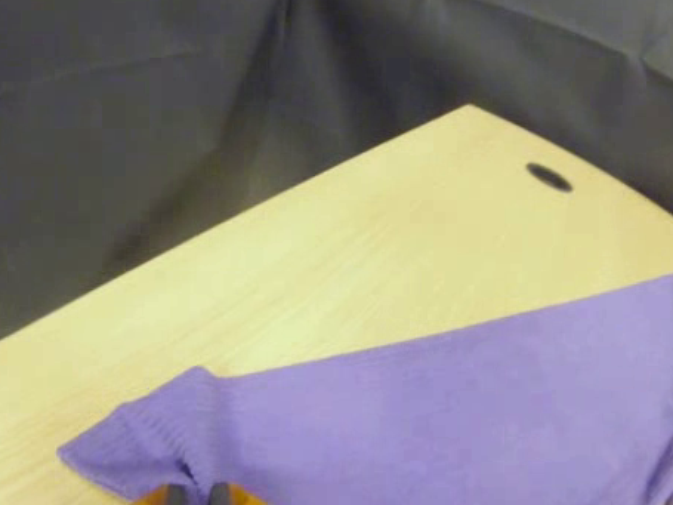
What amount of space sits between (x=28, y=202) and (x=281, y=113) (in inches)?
25.25

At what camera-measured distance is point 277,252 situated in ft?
0.878

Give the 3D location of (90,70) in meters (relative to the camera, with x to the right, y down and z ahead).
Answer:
(-0.359, -0.339, 0.622)

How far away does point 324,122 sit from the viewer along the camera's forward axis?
3.400 ft

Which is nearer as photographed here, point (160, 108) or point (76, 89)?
point (76, 89)

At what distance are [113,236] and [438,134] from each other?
625 mm

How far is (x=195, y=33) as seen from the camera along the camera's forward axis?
76.5 cm

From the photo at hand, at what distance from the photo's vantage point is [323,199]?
328 millimetres

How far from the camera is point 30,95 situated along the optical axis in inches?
21.63

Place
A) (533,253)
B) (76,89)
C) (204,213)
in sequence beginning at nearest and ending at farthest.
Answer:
(533,253), (76,89), (204,213)

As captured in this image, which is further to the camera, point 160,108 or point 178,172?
point 178,172

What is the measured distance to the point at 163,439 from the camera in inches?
5.75

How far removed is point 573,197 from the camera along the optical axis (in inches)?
18.75

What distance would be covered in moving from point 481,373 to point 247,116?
0.924 meters

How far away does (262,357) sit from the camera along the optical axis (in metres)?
0.202

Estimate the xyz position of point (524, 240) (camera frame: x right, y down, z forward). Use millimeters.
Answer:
(152, -13, 359)

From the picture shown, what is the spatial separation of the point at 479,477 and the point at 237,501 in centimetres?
10.6

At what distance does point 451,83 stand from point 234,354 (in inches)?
30.76

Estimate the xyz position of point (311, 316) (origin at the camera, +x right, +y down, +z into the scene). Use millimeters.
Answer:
(-12, 35, 232)

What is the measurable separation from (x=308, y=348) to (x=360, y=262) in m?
0.082

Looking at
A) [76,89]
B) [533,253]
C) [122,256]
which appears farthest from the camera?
[122,256]

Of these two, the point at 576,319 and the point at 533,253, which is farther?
the point at 533,253

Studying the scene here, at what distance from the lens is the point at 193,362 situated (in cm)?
19.2
